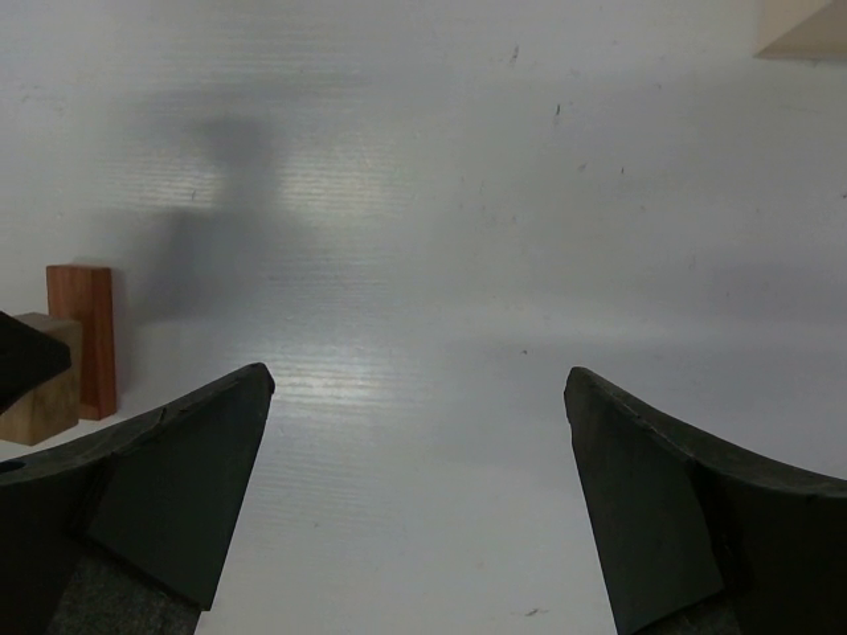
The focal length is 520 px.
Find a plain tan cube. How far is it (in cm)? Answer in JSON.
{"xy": [45, 410], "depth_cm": 26.4}
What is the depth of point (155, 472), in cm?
9.1
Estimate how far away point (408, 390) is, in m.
0.291
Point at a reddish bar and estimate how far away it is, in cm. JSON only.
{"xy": [77, 290], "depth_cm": 29.0}
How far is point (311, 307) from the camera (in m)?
0.290
